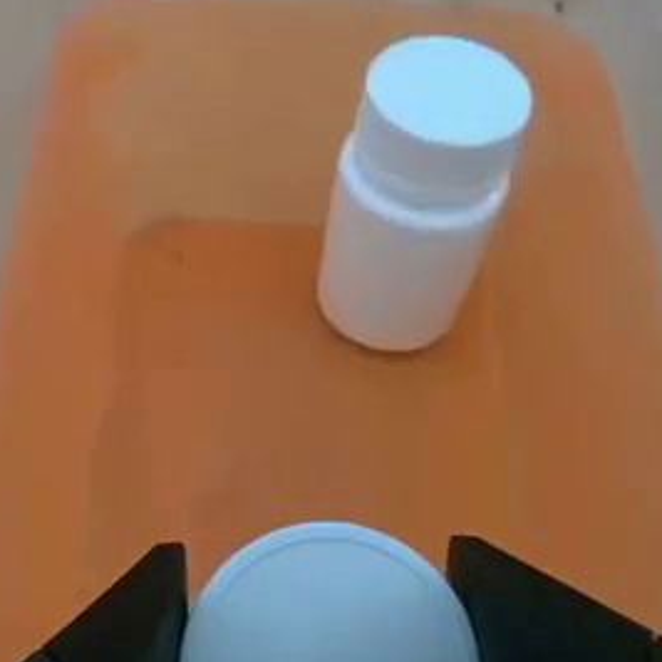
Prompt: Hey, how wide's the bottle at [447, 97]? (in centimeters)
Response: 3.7

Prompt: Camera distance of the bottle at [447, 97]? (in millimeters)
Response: 169

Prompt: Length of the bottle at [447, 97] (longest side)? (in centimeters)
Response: 7.7

